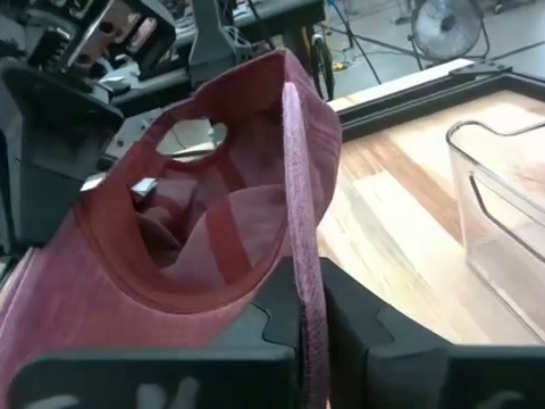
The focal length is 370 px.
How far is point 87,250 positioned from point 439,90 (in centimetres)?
54.4

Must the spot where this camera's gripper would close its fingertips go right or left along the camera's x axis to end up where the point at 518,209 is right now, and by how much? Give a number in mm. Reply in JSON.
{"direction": "right", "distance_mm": 120}

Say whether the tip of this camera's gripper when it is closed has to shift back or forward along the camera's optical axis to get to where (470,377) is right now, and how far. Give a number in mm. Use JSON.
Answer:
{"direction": "back", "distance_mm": 73}

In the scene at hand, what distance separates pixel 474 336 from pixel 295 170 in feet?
0.70

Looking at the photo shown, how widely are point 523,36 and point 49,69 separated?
3837 millimetres

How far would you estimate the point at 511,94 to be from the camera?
1.652 ft

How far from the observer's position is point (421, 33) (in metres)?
3.01

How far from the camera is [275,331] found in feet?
0.21

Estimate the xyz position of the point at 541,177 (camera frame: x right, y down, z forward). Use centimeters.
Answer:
(25.6, -2.5, 35.0)

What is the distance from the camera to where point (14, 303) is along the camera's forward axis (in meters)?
0.14

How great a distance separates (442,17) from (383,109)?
299.8 centimetres

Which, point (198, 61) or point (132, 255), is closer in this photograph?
point (132, 255)

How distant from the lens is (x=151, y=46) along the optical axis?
189 millimetres

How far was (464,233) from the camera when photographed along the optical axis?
0.28m

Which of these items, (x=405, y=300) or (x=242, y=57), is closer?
(x=405, y=300)

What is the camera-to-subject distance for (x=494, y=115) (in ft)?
1.54

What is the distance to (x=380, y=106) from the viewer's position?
22.07 inches

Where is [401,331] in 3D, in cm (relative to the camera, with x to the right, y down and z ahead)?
(2.2, 2.2, 6.3)

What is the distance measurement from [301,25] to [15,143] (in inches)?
36.13

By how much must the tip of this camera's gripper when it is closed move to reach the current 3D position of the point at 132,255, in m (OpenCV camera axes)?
(-0.079, 0.006, 0.071)

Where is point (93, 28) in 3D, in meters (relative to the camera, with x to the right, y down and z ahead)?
(-0.083, -0.081, 0.169)

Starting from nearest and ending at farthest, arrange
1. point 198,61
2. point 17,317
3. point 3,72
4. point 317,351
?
point 317,351 < point 17,317 < point 3,72 < point 198,61

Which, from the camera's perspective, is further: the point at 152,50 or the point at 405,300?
the point at 405,300

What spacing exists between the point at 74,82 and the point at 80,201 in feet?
0.20

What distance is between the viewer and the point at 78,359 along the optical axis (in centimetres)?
3.5

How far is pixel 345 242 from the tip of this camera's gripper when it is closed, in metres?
0.25

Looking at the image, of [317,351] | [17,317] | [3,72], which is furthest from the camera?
[3,72]
